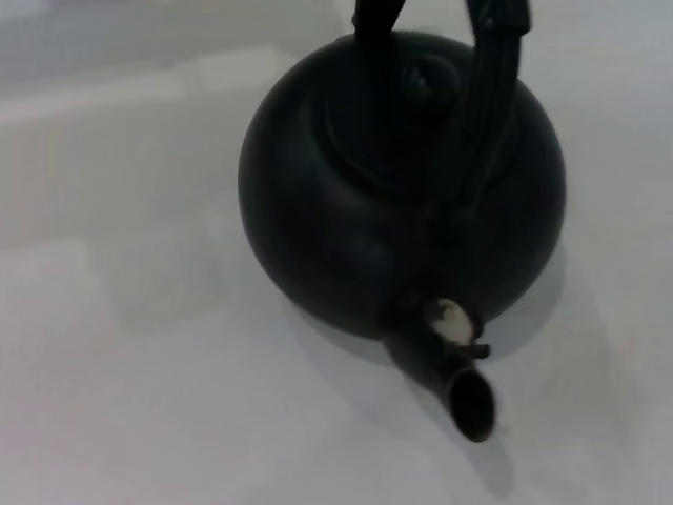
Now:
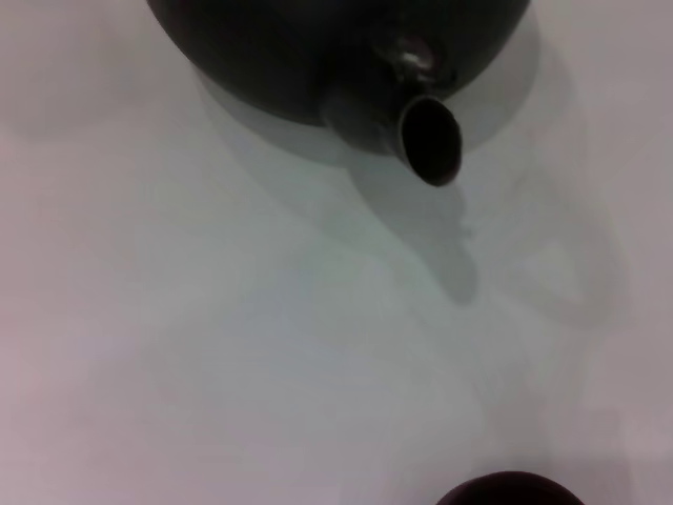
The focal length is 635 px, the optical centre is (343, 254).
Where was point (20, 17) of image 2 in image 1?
[144, 237]
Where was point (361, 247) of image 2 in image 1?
[410, 441]
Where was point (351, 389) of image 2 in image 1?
out of view
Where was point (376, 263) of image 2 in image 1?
[423, 457]
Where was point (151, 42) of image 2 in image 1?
[245, 258]
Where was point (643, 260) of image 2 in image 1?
[659, 462]
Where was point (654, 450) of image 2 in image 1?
out of view
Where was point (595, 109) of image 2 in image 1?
[614, 320]
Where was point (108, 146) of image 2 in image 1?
[207, 347]
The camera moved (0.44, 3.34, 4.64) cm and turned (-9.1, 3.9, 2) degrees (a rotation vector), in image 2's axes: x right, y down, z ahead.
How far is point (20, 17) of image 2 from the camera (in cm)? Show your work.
Match in image 1: (144, 237)
Lens distortion: small
With the camera's turn undone = (144, 237) rotated by (9.1, -3.9, -2) degrees = (89, 141)
Parallax in y = 141 − 17 = 124 px
Pixels from centre = 141 − 254 = -113 px
Depth = (focal length × move down − pixels from centre × move ahead) ÷ parallax = (635 × 3.34 − (-113) × 4.64) ÷ 124 = (2120.9 − (-524.32)) ÷ 124 = 2645.22 ÷ 124 = 21.3 cm
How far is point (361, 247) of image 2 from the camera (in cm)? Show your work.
Match in image 1: (410, 441)
Lens distortion: small
With the camera's turn undone = (410, 441) rotated by (9.1, -3.9, -2) degrees = (370, 333)
Parallax in y = 333 − 247 = 86 px
Pixels from centre = 333 − 254 = 79 px
Depth = (focal length × move down − pixels from centre × move ahead) ÷ parallax = (635 × 3.34 − 79 × 4.64) ÷ 86 = (2120.9 − 366.56) ÷ 86 = 1754.34 ÷ 86 = 20.4 cm
